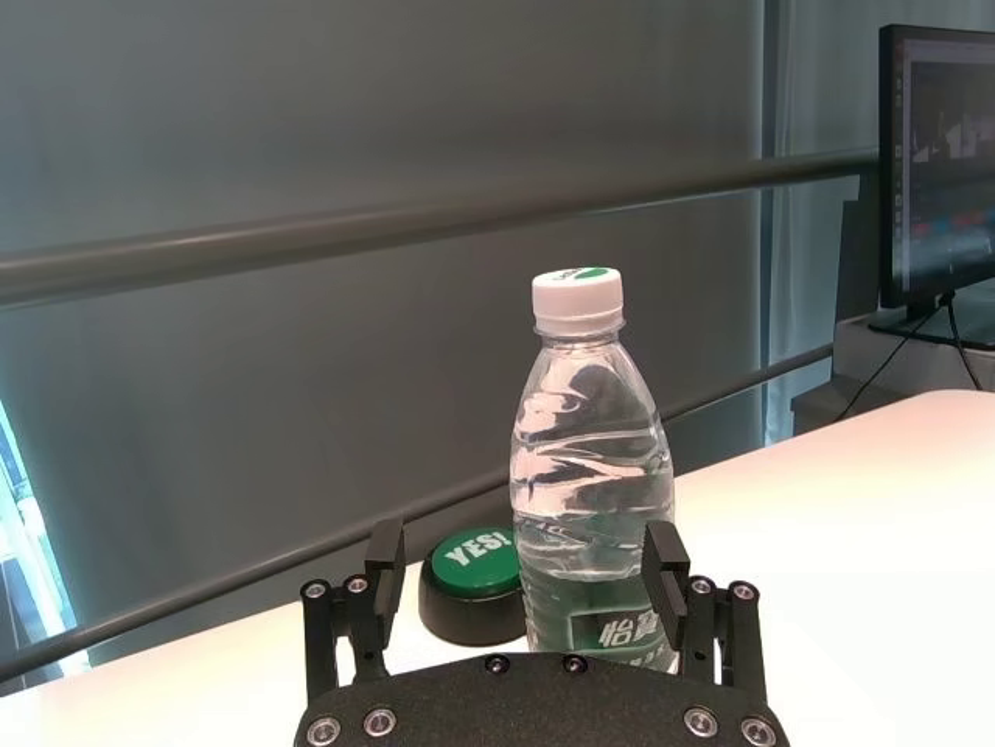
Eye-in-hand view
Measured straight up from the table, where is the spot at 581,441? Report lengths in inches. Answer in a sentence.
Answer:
Relative to the table, the height of the spot at 581,441 is 6.7 inches.
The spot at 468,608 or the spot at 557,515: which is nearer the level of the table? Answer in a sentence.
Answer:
The one that's lower is the spot at 468,608.
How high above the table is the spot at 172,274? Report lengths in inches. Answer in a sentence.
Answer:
Relative to the table, the height of the spot at 172,274 is 8.1 inches.
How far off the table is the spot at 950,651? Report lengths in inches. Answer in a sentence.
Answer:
Relative to the table, the height of the spot at 950,651 is 0.0 inches.
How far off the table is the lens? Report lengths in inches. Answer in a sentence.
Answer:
The lens's height over the table is 10.3 inches.
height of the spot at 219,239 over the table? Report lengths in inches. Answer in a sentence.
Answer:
Relative to the table, the height of the spot at 219,239 is 9.0 inches.
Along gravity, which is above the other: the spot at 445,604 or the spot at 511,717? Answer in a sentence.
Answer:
Of the spot at 445,604 and the spot at 511,717, the spot at 511,717 is higher.
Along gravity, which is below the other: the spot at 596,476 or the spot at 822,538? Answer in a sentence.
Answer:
Of the spot at 596,476 and the spot at 822,538, the spot at 822,538 is lower.
